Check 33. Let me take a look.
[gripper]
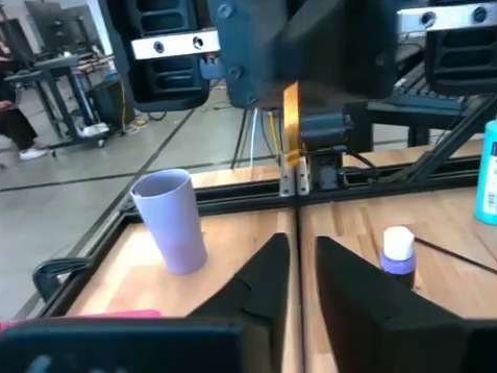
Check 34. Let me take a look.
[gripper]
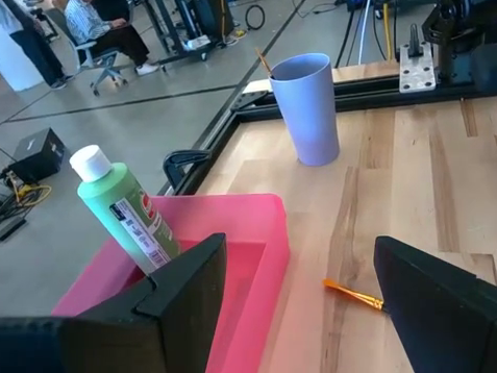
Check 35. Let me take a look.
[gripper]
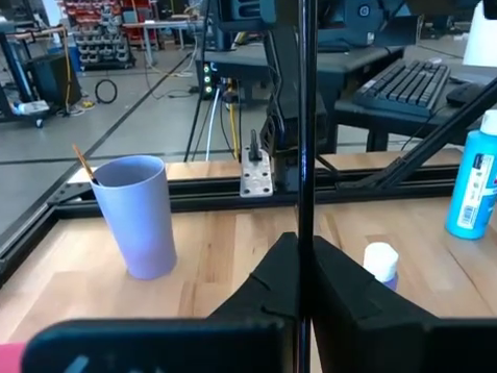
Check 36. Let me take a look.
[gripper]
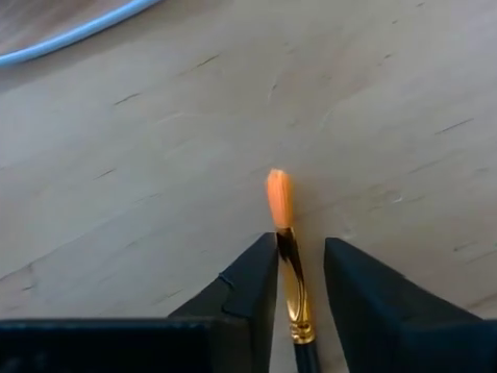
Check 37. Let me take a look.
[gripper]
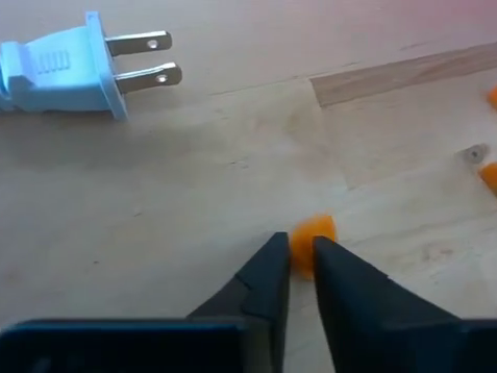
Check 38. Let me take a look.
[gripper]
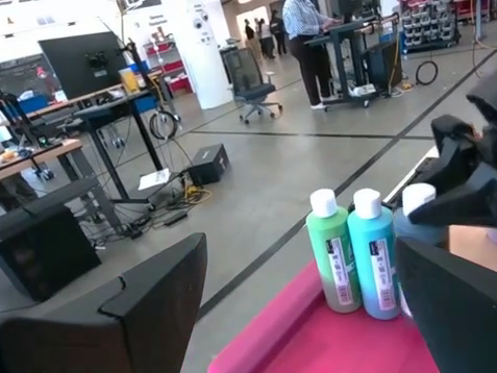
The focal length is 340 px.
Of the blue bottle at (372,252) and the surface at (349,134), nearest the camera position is the blue bottle at (372,252).
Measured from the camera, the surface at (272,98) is 5.6 meters away.
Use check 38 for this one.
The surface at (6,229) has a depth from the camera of 2.2 meters.
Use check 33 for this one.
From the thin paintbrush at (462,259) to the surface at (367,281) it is 0.4 meters.
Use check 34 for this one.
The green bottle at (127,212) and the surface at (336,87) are 0.4 meters apart.
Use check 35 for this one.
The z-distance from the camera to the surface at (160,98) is 4.4 meters.
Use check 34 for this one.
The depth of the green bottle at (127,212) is 0.3 meters.
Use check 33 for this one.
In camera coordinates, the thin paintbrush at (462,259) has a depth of 0.4 meters.
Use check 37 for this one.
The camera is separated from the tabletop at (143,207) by 0.1 meters.
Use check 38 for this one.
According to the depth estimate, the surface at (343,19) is 3.8 meters from the camera.
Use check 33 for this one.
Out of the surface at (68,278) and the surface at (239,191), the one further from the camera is the surface at (239,191).
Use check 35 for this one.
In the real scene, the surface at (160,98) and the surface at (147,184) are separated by 4.3 meters, point to point.
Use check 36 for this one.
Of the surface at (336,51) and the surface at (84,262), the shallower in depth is the surface at (336,51).
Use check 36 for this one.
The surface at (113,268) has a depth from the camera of 0.1 meters.
